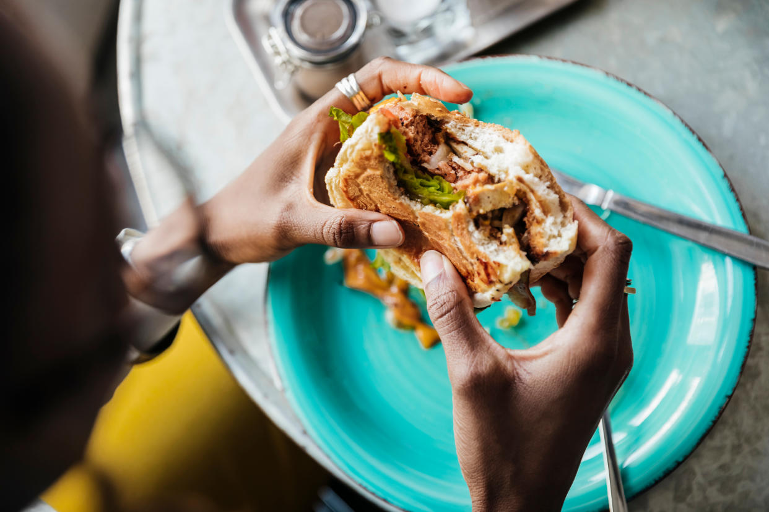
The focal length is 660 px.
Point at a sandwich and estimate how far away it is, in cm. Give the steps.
Pixel: (454, 195)
Opposite edges: (332, 114), (561, 261)
Span in pixels = sqrt((561 - 332)^2 + (261 - 114)^2) = 272 px
Actual span: about 12.5 cm
Depth = focal length * actual span / span in pixels = 660 * 12.5 / 272 = 30.3 cm
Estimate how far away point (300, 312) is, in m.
0.422
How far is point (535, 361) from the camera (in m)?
0.313
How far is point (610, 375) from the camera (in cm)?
31.9
